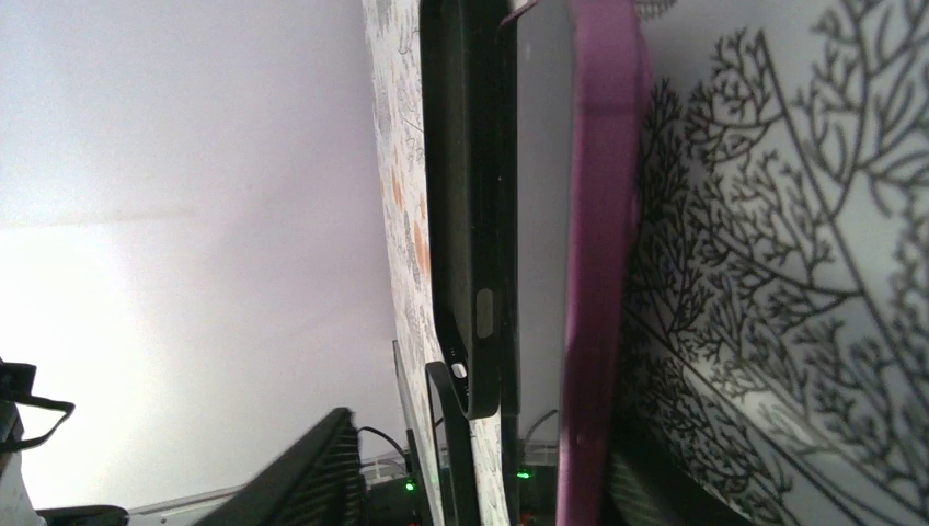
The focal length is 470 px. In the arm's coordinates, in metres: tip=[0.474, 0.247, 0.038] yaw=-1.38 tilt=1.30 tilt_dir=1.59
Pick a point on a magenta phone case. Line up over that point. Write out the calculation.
Magenta phone case: pixel (610, 57)
Spot straight below the gripper: (599, 413)
Error right in the image: about 0.025 m
Error up in the image: about 0.067 m
Image right, in the arm's axes = (cos(yaw), sin(yaw)) = (cos(-1.38), sin(-1.38)) = (0.190, -0.982)
Image up, in the arm's axes = (-sin(yaw), cos(yaw)) = (0.982, 0.190)
Move = error right * image right + error up * image up = 0.025 * (0.190, -0.982) + 0.067 * (0.982, 0.190) = (0.071, -0.012) m
New position = tip + move = (0.474, 0.247) + (0.071, -0.012) = (0.545, 0.235) m
Distance to move = sqrt(0.071^2 + (-0.012)^2) = 0.072 m
Already lined up (within 0.02 m)? 0.072 >= 0.02, so no
